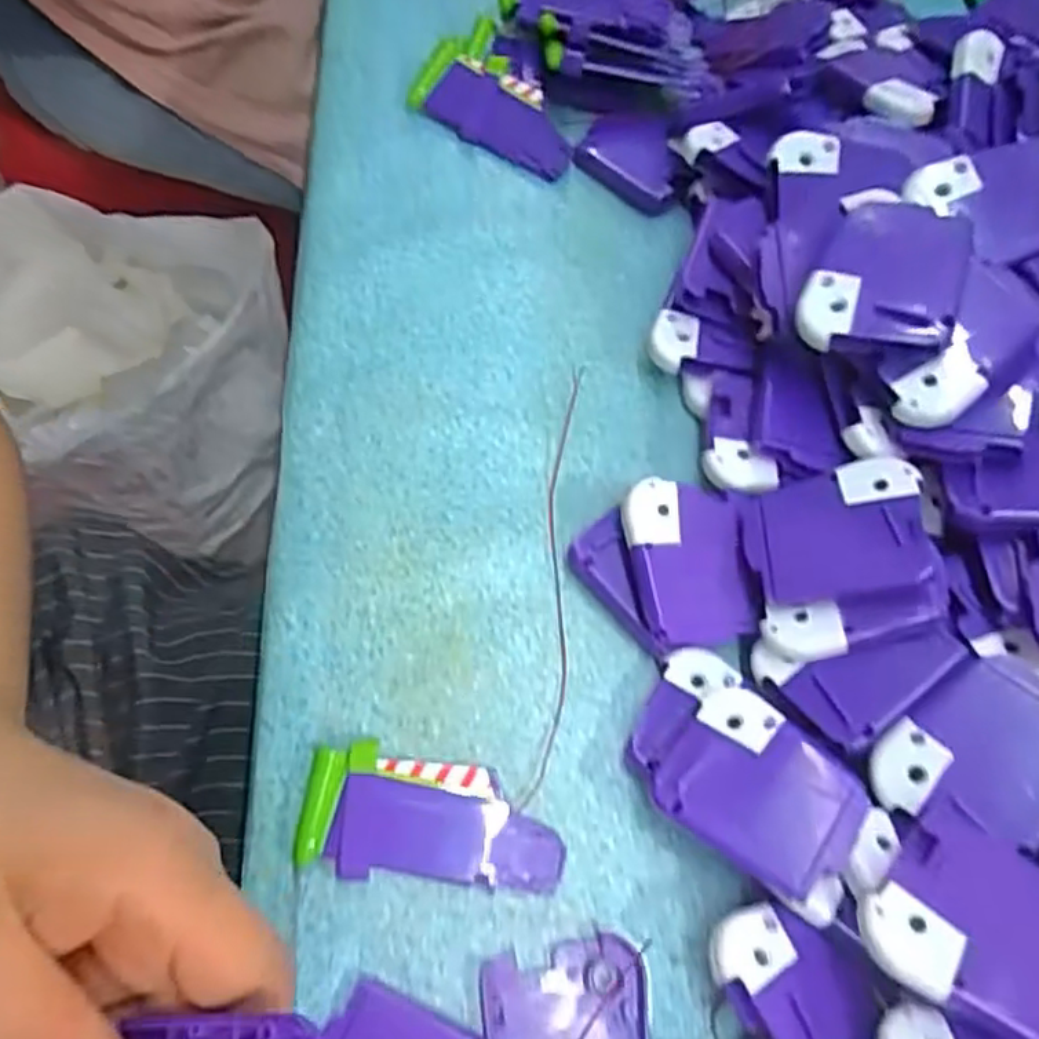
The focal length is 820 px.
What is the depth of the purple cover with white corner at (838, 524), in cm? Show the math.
Edge pixels: (744, 552), (921, 517)
Real size ≈ 6.5 cm
Apparent size = √((921 − 744)² + (552 − 517)²) = 180 px
Depth = focal length × real size ÷ apparent size = 820 × 6.5 ÷ 180 = 29.6 cm
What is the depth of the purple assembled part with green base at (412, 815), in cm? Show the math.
Edge pixels: (295, 830), (566, 851)
Real size ≈ 9.4 cm
Apparent size = √((566 − 295)² + (851 − 830)²) = 272 px
Depth = focal length × real size ÷ apparent size = 820 × 9.4 ÷ 272 = 28.3 cm
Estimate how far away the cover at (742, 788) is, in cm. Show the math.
Edge pixels: (679, 728), (846, 865)
Real size ≈ 7.1 cm
Apparent size = √((846 − 679)² + (865 − 728)²) = 216 px
Depth = focal length × real size ÷ apparent size = 820 × 7.1 ÷ 216 = 27.0 cm
